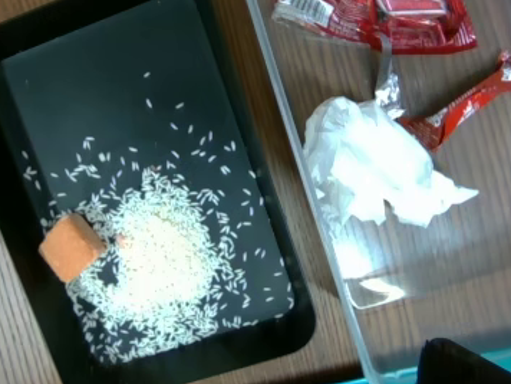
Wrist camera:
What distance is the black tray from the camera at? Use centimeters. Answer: ~34.6 cm
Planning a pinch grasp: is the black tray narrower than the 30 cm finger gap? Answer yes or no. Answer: Yes
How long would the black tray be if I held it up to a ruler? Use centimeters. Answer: ~27.7 cm
